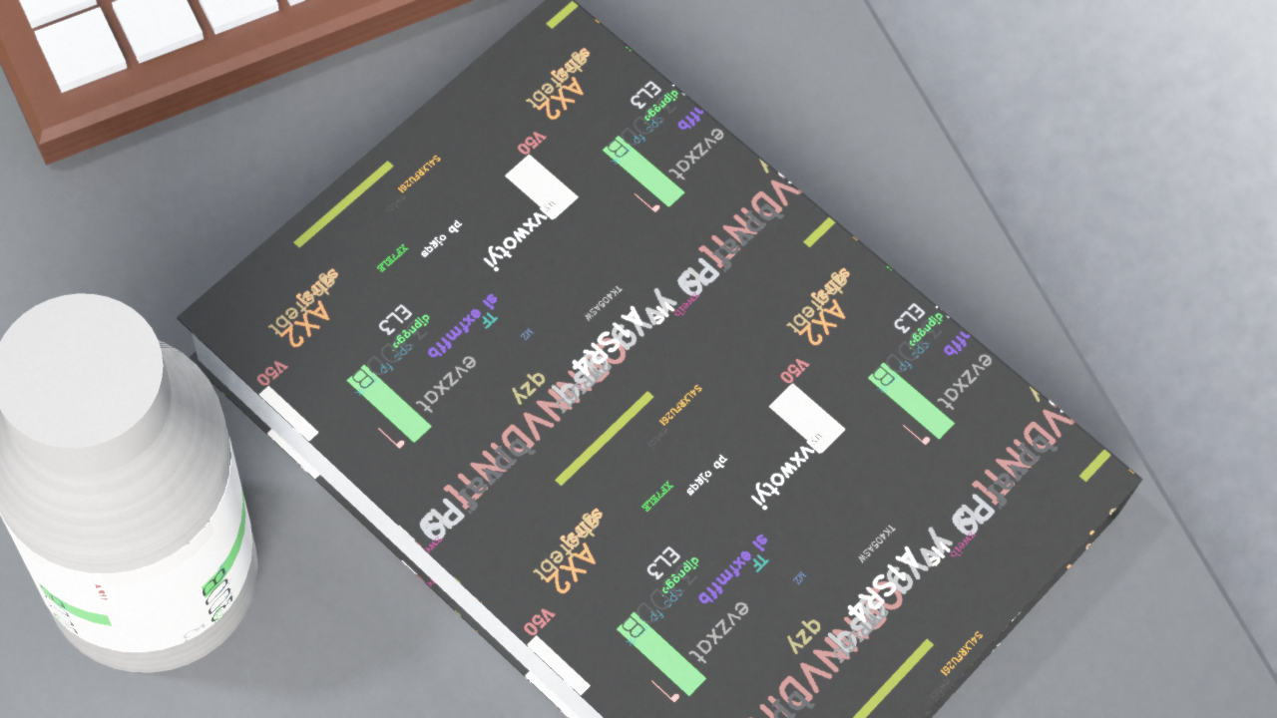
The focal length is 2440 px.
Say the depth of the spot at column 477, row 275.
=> Approx. 541 mm
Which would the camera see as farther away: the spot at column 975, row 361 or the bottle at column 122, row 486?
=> The spot at column 975, row 361
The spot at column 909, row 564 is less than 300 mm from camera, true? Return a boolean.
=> False
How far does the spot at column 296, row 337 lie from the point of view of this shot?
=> Approx. 532 mm
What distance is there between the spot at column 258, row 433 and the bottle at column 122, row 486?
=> Approx. 103 mm
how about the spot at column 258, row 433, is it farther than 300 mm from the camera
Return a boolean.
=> True
